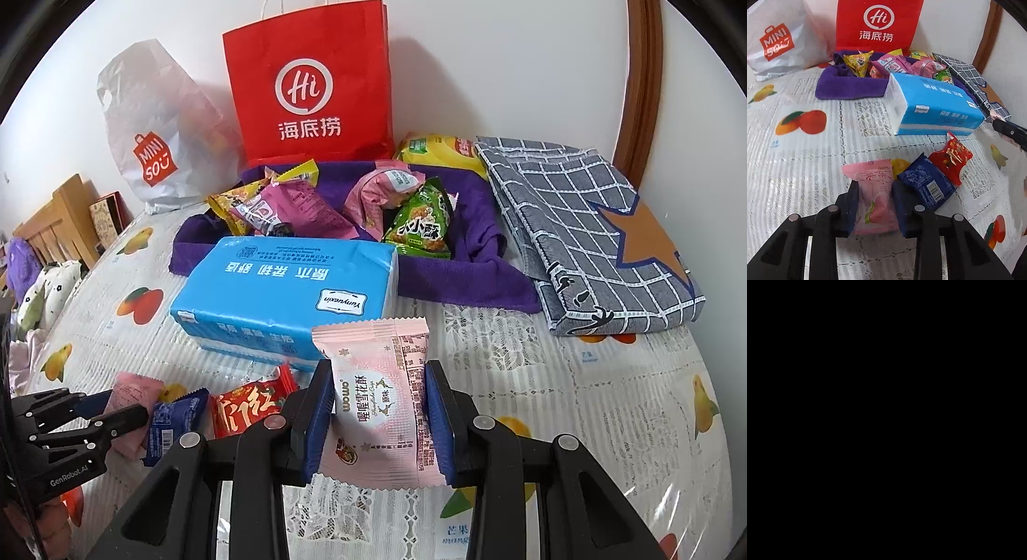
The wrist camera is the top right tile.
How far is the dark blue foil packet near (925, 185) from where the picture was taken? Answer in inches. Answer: 4.9 in, roughly.
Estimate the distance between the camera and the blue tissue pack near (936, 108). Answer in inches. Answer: About 5.9 in from the camera.
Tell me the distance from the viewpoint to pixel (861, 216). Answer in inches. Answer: Its depth is about 3.7 in.
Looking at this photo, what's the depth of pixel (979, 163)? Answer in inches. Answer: About 7.3 in from the camera.
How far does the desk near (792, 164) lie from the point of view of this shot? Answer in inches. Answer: About 4.8 in from the camera.
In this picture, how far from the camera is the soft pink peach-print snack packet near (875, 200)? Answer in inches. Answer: That's 3.9 in.
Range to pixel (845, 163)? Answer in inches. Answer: Approximately 5.5 in.
